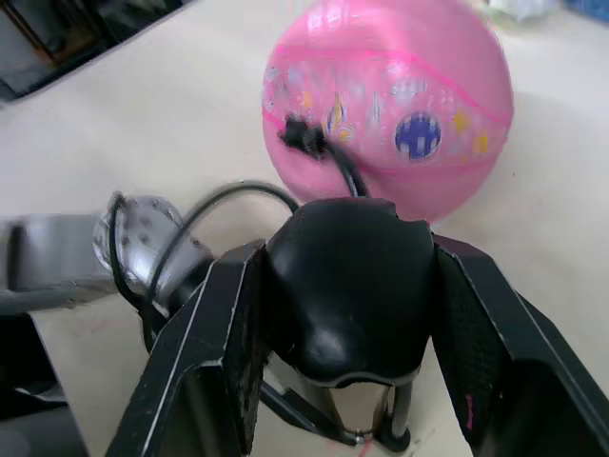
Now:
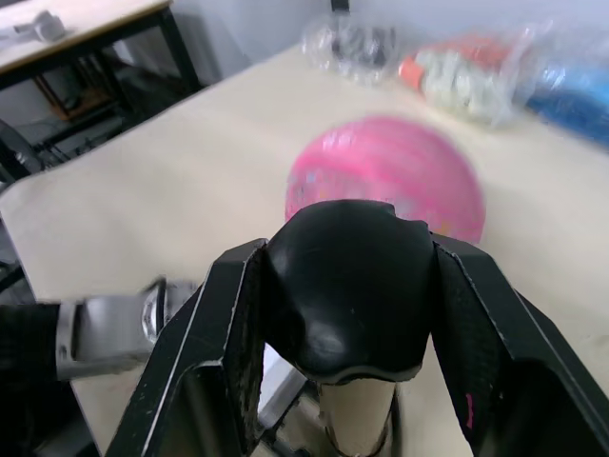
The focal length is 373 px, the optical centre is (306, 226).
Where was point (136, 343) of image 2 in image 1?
[88, 269]
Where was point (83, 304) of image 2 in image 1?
[21, 226]
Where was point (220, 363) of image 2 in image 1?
on the gripper
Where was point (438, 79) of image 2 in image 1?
out of view
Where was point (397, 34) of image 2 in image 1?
out of view
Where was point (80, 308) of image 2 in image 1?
[18, 232]
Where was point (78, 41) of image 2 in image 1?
out of view
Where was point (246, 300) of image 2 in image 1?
on the gripper
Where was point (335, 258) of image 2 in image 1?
on the gripper
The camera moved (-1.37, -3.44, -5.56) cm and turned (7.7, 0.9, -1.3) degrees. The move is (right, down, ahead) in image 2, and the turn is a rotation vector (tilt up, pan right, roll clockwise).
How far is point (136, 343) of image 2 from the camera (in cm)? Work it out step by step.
Same point in image 1: (88, 269)
Lens distortion: small
With the camera's turn undone = (88, 269) rotated by (-7.7, -0.9, 1.3) degrees = (73, 316)
Disparity in x = 73 − 136 = -63 px
Pixels from centre = 73 − 306 = -233 px
Depth = (focal length × move right − pixels from centre × move ahead) ÷ disparity = (373 × (-1.37) − (-233) × (-5.56)) ÷ (-63) = (-511.01 − 1295.48) ÷ (-63) = -1806.49 ÷ (-63) = 28.7 cm
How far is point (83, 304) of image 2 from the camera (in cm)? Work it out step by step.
Same point in image 1: (21, 226)
Lens distortion: small
With the camera's turn undone = (21, 226) rotated by (-7.7, -0.9, 1.3) degrees = (9, 270)
Disparity in x = 9 − 83 = -74 px
Pixels from centre = 9 − 306 = -297 px
Depth = (focal length × move right − pixels from centre × move ahead) ÷ disparity = (373 × (-1.37) − (-297) × (-5.56)) ÷ (-74) = (-511.01 − 1651.32) ÷ (-74) = -2162.33 ÷ (-74) = 29.2 cm
